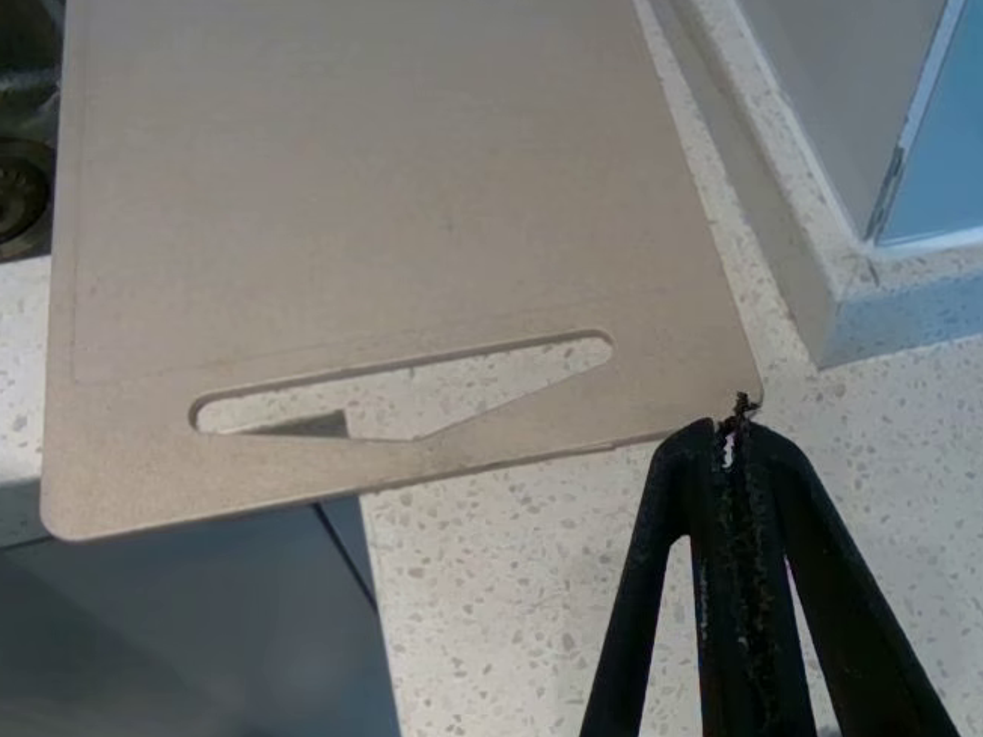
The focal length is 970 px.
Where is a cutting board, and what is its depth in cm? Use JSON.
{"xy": [379, 193], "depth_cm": 39.1}
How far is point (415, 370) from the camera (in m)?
0.36
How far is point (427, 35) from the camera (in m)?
0.43
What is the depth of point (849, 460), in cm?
34.6
